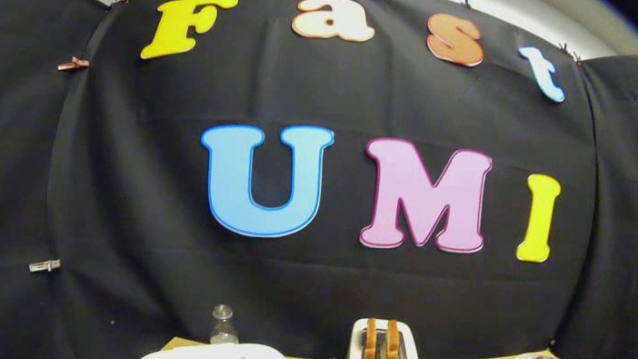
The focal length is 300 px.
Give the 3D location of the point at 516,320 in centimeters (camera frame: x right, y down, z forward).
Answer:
(60.1, 40.8, 60.8)

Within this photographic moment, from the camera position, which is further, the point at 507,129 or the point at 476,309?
the point at 507,129

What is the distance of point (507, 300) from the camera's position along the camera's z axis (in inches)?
24.48

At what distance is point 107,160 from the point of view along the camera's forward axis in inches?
26.24

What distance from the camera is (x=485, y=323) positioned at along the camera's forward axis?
24.38 inches

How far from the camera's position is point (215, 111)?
0.73 m

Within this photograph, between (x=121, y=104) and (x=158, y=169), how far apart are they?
0.910ft

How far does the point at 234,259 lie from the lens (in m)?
0.69

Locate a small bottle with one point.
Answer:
(223, 325)

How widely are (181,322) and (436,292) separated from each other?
2.325 feet

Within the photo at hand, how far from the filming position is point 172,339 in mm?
624

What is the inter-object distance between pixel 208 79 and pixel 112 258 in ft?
2.10

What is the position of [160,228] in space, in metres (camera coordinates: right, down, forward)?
(-0.413, 0.131, 0.667)

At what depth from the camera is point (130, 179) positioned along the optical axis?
0.67m

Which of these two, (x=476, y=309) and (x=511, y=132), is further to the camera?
(x=511, y=132)

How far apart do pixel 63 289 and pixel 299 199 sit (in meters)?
0.79

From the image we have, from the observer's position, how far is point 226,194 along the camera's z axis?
70.0 centimetres
